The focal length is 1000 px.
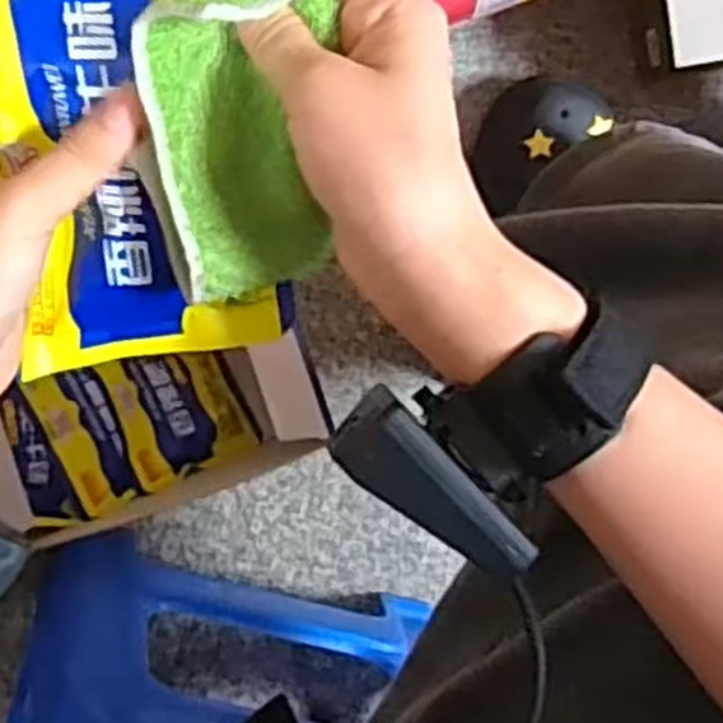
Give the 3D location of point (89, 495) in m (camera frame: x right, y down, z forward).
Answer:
(-0.191, 0.092, 0.701)

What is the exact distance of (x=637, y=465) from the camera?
1.000 feet

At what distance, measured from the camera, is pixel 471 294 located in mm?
294

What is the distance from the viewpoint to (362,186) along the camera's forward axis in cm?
29.1

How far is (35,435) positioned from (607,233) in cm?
40.1

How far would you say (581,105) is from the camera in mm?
747

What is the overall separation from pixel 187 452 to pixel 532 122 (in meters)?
0.35

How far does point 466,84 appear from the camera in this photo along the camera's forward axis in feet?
2.64

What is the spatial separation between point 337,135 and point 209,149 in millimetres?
56

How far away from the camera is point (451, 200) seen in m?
0.29

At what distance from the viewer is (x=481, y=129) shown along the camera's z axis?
0.81m

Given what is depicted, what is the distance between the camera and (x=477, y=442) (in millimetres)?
328

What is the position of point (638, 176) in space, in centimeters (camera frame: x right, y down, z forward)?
(16.3, -11.3, 61.0)

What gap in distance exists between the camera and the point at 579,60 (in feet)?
2.68

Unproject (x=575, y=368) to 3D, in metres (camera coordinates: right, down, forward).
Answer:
(0.059, 0.001, 0.289)
